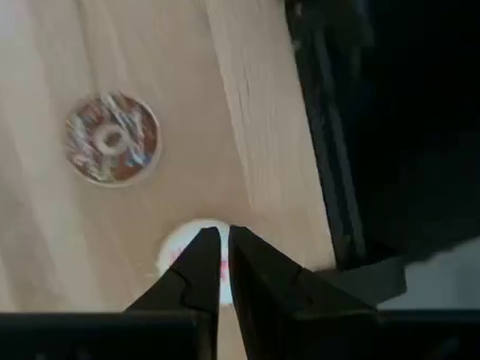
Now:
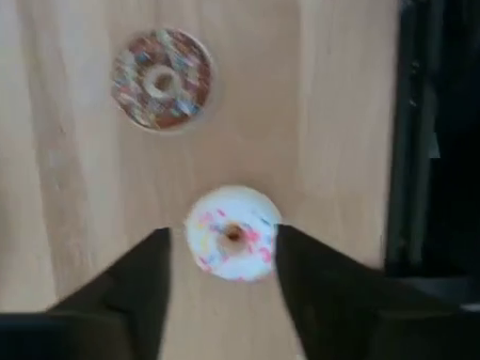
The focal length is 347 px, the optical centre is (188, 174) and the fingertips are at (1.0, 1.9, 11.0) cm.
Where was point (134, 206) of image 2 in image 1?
[104, 260]
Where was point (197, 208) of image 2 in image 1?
[166, 247]
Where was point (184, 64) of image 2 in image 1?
[129, 120]
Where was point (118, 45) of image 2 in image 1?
[66, 114]
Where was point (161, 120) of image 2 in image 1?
[117, 173]
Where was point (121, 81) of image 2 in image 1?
[73, 145]
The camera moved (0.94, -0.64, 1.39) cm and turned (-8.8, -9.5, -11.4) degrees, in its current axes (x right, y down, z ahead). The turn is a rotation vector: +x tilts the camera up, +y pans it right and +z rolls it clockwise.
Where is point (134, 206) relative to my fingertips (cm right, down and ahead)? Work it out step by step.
Match in image 1: (104, 260)
Lens distortion: small, but there's too little parallax to triangulate reliably
Depth ≈ 19.3 cm
Right of the camera = (x - centre x) * depth / focal length = (134 - 188) * 19.3 / 347 = -3.0 cm
Down from the camera = (y - centre y) * depth / focal length = (206 - 174) * 19.3 / 347 = 1.8 cm
From the fingertips = (right, down, depth) - fingertips = (-3.0, 1.8, 19.3) - (1.0, 1.9, 11.0) = (-4.0, -0.1, 8.3) cm
Would the fingertips close on that exact spot? no
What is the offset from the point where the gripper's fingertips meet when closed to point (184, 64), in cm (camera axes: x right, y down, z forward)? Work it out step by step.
Match in image 1: (129, 120)
Lens distortion: small
Corrected for the turn = (129, 120) rotated by (8.8, 9.5, 11.4) degrees = (203, 60)
Disparity in x = 203 - 184 = 19 px
Pixels from centre = 203 - 188 = 15 px
Depth = (focal length * move right - pixels from centre * move ahead) / disparity = (347 * 0.94 - 15 * 1.39) / 19 = (326.18 - 20.85) / 19 = 305.33 / 19 = 16.1 cm
Right of the camera = (x - centre x) * depth / focal length = (184 - 188) * 16.1 / 347 = -0.2 cm
Down from the camera = (y - centre y) * depth / focal length = (64 - 174) * 16.1 / 347 = -5.1 cm
From the fingertips = (right, down, depth) - fingertips = (-0.2, -5.1, 16.1) - (1.0, 1.9, 11.0) = (-1.2, -7.0, 5.1) cm
Would the fingertips close on that exact spot? no
